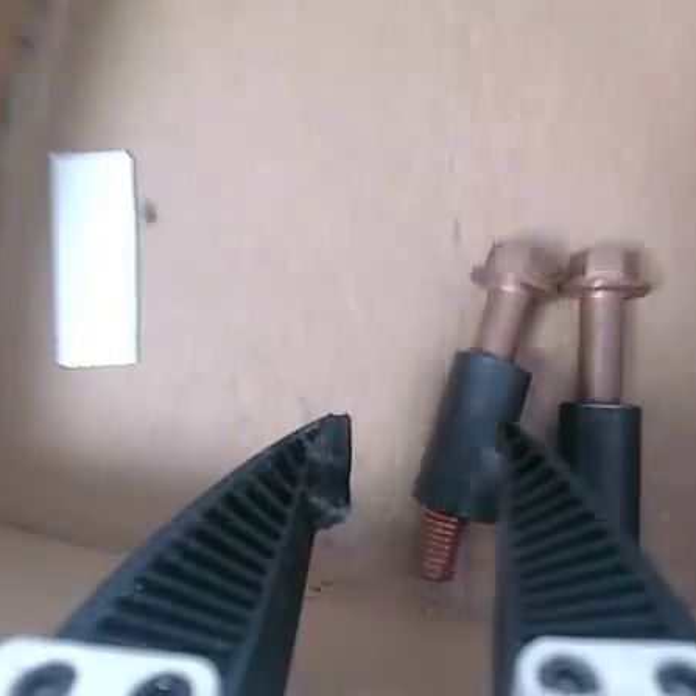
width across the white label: 19 mm.
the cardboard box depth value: 176 mm.
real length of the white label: 52 mm.
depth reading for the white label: 167 mm.
